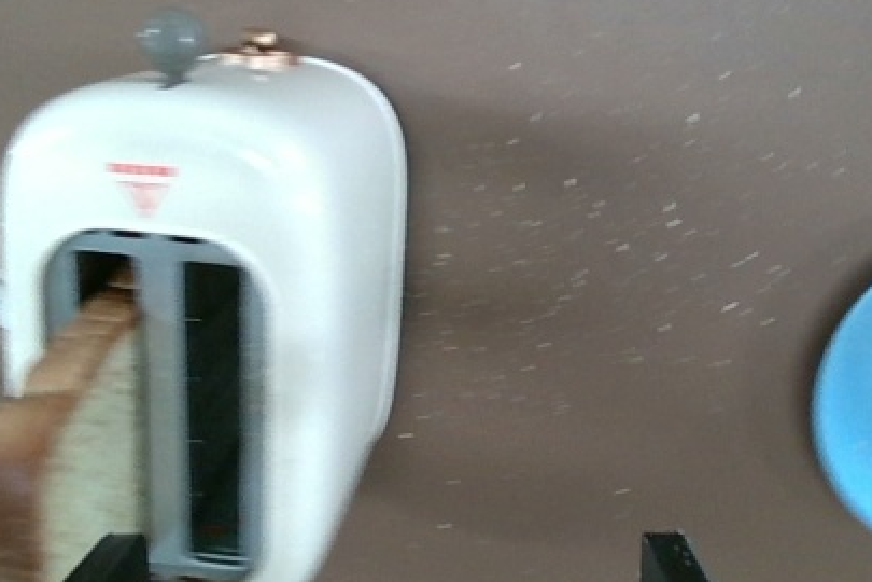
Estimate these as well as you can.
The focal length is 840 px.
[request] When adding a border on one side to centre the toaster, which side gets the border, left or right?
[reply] left
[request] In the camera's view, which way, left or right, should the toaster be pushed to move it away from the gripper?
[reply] left
